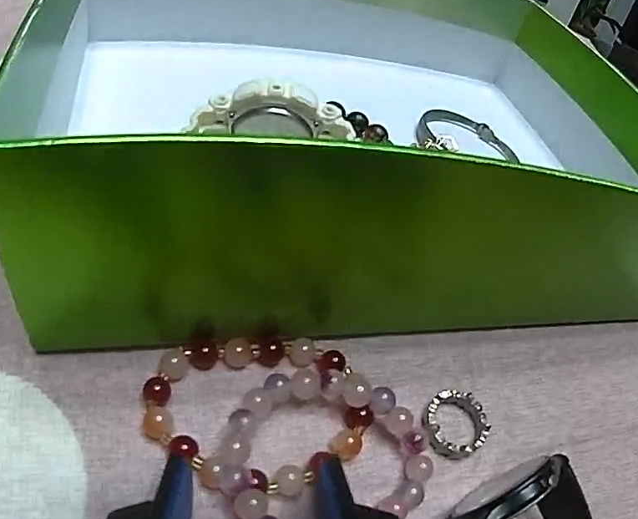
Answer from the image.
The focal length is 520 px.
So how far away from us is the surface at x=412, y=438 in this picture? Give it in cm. The depth is 13.4 cm.
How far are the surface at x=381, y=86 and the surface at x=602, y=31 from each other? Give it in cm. Roughly 282.5 cm.
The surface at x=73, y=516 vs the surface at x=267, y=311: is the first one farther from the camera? No
